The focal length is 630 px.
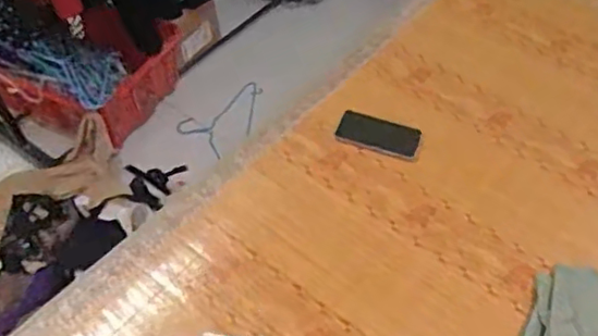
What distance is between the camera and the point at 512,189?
1112 millimetres

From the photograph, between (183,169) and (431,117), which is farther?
(183,169)

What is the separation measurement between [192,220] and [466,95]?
0.60m

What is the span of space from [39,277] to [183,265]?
565mm

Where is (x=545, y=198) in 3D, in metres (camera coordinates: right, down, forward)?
(0.447, 0.056, 1.096)

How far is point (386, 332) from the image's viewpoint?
96.9cm

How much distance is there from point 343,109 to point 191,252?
0.40 meters

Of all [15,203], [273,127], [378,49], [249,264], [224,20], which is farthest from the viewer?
[224,20]

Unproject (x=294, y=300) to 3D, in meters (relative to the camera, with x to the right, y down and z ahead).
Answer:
(-0.004, 0.212, 1.025)

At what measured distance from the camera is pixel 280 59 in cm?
189.0

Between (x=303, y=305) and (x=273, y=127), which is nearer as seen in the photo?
(x=303, y=305)

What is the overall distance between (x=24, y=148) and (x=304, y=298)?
3.574 ft

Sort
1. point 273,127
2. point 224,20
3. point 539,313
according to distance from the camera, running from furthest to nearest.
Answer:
point 224,20 > point 273,127 > point 539,313

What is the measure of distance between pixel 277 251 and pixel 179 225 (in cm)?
17.6

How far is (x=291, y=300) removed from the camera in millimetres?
1025

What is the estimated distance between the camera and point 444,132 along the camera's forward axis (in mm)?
1203

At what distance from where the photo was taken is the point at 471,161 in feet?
3.79

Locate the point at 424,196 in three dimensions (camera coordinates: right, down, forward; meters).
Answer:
(0.229, 0.052, 1.127)

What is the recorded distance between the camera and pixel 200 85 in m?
1.85

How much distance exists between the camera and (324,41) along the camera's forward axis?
1.90 meters

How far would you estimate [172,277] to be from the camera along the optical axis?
42.02 inches

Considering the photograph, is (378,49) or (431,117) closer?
(431,117)

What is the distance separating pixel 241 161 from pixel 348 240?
0.26 metres
